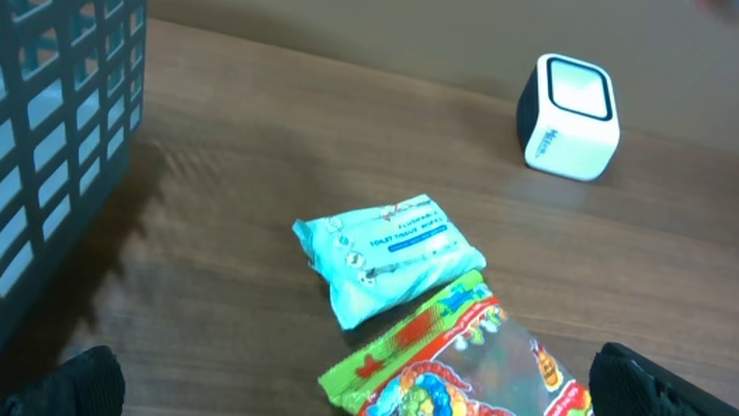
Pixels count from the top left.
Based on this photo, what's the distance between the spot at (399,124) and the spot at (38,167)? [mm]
355 millimeters
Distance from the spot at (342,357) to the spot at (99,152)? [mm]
186 millimeters
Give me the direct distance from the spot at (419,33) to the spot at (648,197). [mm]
327 millimeters
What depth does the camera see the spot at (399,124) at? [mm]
499 millimeters
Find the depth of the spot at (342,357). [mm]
267 millimeters
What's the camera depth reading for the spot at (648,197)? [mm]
508 millimeters
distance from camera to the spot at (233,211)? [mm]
337 millimeters
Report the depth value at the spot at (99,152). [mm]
262 millimeters
